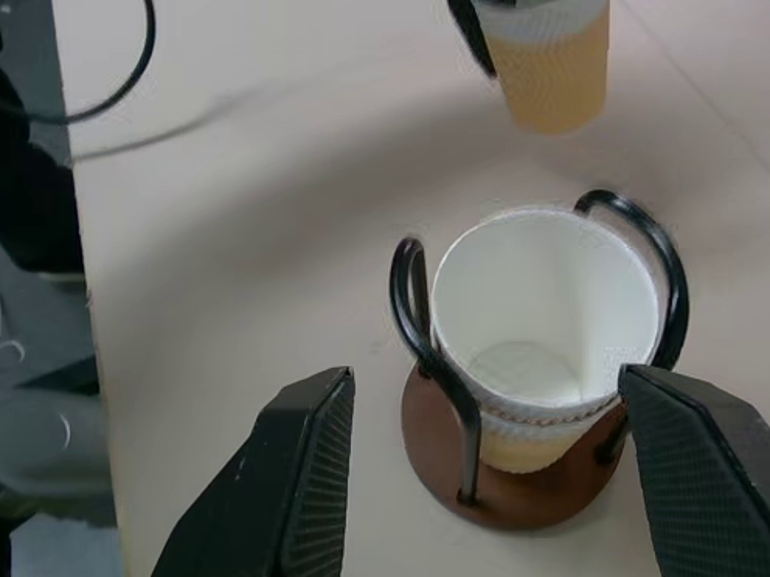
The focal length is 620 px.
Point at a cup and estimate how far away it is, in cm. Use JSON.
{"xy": [548, 298], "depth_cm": 23.9}
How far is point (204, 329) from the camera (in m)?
0.32
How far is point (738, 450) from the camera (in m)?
0.07
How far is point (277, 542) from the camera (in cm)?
6.1
